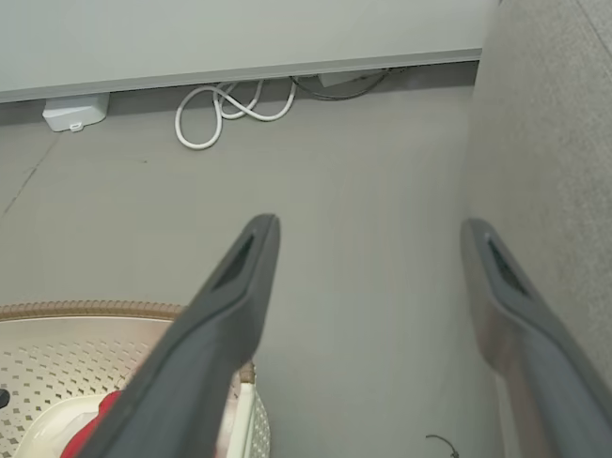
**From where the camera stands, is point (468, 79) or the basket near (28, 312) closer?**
basket near (28, 312)

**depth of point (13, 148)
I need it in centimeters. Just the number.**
81.4

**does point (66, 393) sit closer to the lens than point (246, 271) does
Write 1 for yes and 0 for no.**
0

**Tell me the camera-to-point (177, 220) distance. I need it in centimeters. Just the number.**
64.6

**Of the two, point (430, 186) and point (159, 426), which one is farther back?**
point (430, 186)

